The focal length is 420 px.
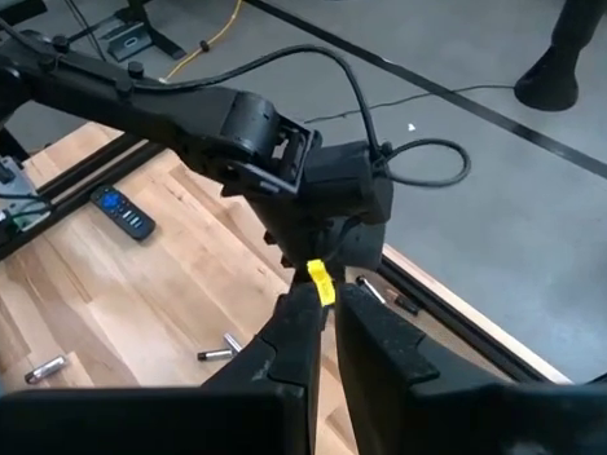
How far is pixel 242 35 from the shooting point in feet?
8.53

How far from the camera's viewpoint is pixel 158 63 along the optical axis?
250.9cm

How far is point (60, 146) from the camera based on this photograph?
777 millimetres

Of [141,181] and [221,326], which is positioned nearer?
[221,326]

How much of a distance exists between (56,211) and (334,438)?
55.3 centimetres

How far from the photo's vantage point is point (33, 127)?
2.13 meters

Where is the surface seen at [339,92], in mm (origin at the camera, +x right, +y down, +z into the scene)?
(184, -698, 2180)

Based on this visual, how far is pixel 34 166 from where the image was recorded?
2.474ft

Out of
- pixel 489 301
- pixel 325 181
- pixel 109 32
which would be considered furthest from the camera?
pixel 109 32

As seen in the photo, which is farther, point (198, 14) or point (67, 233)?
point (198, 14)

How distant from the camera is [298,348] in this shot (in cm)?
6.9

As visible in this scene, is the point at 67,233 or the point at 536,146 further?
the point at 536,146

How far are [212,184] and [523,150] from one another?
61.97 inches

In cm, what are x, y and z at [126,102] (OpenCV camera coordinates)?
(-14.4, -10.1, 33.6)

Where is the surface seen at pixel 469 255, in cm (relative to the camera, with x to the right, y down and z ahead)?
(59.9, 10.1, 154.4)

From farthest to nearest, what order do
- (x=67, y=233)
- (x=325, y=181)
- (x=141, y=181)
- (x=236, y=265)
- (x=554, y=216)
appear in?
(x=554, y=216), (x=141, y=181), (x=67, y=233), (x=236, y=265), (x=325, y=181)

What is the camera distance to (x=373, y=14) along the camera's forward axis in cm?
254.3

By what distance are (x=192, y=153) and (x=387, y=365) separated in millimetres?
308

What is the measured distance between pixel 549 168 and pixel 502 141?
22.2 centimetres

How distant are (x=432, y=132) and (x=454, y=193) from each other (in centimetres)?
35.9

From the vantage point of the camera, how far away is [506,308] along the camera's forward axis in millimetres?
1417

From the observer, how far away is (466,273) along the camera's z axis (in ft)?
4.93
